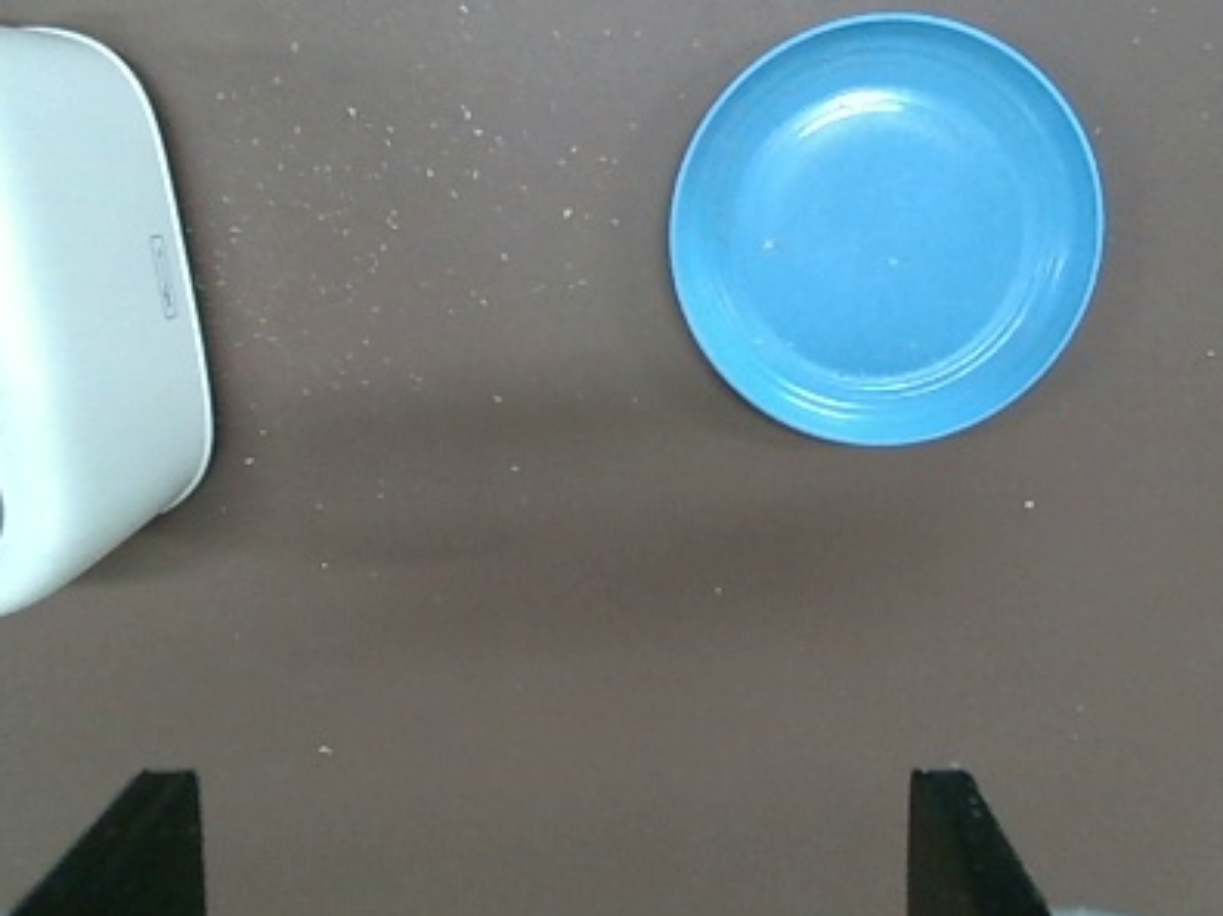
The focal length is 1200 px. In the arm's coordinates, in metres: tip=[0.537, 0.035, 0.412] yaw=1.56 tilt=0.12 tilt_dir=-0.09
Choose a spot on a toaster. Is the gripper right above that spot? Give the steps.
Toaster: at (69, 298)
Spot straight below the gripper: (622, 289)
Offset right in the image ~ -0.201 m
Offset up in the image ~ 0.023 m
Image right, in the arm's axes = (cos(yaw), sin(yaw)) = (cos(1.56), sin(1.56)) = (0.011, 1.000)
Image up, in the arm's axes = (-sin(yaw), cos(yaw)) = (-1.000, 0.011)
Move = offset right * image right + offset up * image up = -0.201 * (0.011, 1.000) + 0.023 * (-1.000, 0.011) = (-0.025, -0.201) m
New position = tip + move = (0.537, 0.035) + (-0.025, -0.201) = (0.512, -0.166) m
Distance to move = sqrt((-0.025)**2 + (-0.201)**2) = 0.203 m
Lined up (within 0.02 m)? 0.203 >= 0.02, so no
